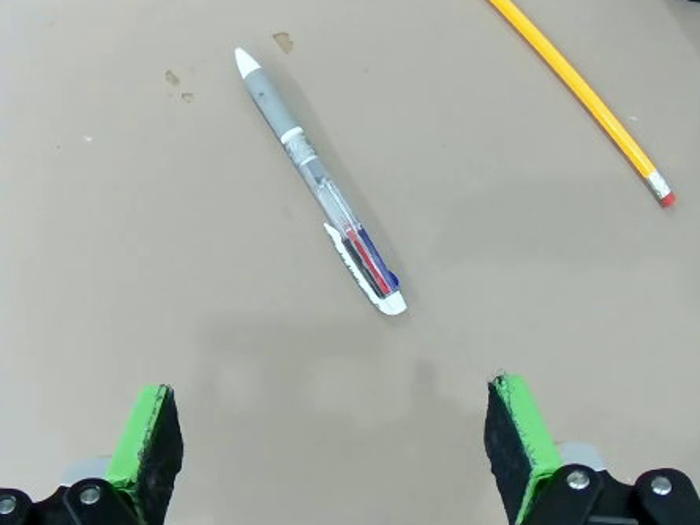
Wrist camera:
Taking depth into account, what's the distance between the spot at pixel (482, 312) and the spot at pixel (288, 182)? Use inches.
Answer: about 4.1 inches
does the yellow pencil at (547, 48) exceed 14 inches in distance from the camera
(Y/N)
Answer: N
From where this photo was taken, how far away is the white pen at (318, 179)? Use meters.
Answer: about 0.252 meters
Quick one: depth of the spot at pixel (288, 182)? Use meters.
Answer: about 0.257 meters
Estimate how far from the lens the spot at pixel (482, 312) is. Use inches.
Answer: about 9.7 inches
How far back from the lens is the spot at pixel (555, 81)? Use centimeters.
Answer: about 24.9 centimeters
